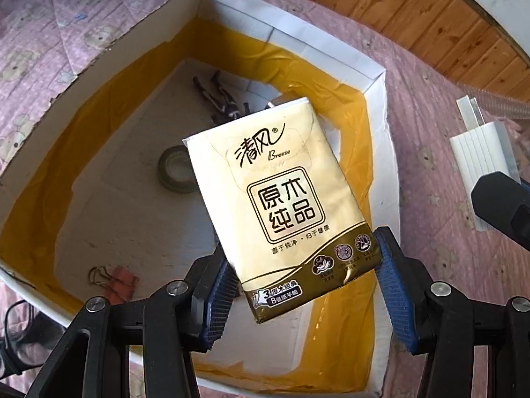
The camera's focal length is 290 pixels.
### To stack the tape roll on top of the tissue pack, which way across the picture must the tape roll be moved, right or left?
right

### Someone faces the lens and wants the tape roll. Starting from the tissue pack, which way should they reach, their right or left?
right

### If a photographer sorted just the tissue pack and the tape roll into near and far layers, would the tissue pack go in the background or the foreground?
the foreground

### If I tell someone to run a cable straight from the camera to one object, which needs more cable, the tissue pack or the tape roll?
the tape roll

